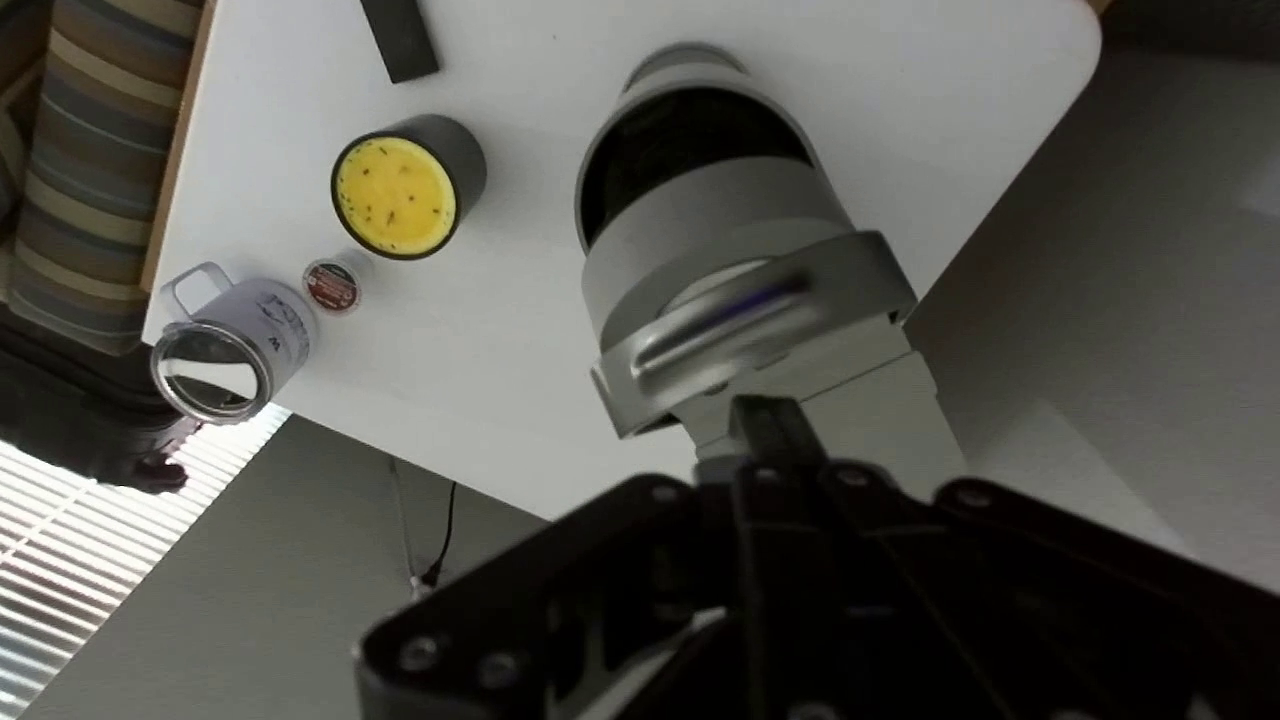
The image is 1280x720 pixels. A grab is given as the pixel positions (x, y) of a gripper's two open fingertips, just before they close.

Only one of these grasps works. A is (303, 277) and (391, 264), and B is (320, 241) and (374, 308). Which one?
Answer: B

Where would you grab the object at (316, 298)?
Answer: [[313, 245], [376, 307]]

